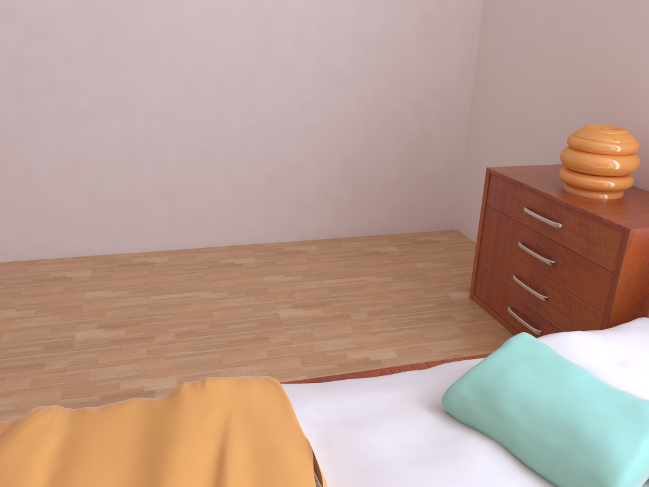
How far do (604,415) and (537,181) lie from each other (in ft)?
4.06

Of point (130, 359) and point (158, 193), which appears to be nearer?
point (130, 359)

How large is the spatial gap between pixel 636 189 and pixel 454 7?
148 centimetres

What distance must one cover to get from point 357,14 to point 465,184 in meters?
1.18

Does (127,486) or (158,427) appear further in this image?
(158,427)

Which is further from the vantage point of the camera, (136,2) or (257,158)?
(257,158)

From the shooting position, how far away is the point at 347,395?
1376 mm

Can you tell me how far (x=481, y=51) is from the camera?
3.12 meters

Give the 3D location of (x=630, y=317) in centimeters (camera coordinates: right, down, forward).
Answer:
(99, 24, 182)

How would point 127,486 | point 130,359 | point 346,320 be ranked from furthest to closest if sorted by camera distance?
point 346,320 > point 130,359 > point 127,486

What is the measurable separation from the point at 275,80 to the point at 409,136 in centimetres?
84

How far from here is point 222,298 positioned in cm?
255

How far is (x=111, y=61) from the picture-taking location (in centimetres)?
267

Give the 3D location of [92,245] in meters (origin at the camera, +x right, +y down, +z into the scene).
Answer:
(-1.22, 0.01, 2.95)

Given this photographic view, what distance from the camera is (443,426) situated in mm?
1276

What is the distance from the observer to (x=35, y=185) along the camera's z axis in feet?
9.09

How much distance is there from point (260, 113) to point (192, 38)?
19.3 inches

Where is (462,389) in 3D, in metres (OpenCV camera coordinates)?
(0.32, 0.33, 1.29)

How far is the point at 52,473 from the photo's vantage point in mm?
1110

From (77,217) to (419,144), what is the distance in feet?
6.27

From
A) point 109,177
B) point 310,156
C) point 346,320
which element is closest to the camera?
point 346,320

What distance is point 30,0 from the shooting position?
2497 millimetres
